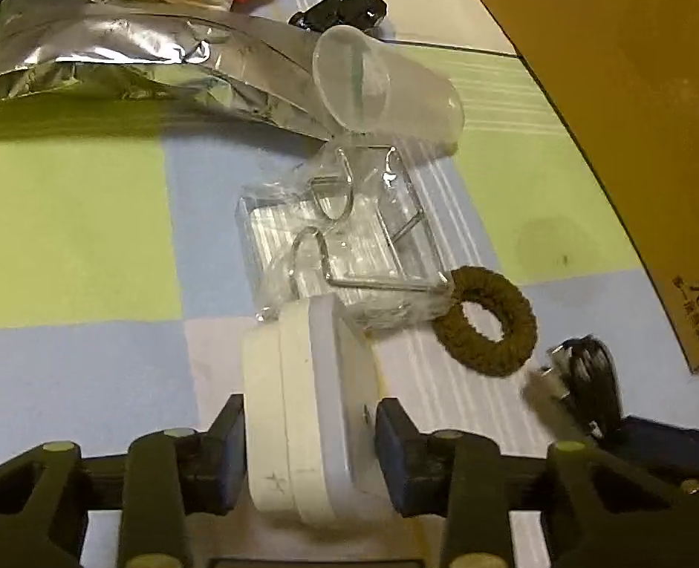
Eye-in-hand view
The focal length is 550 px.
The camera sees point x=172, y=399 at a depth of 18.4 centimeters.
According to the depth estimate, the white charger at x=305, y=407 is 13.1 centimeters from the camera.
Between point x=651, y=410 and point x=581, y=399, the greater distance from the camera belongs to point x=651, y=410.
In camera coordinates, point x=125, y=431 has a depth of 17.4 centimeters.
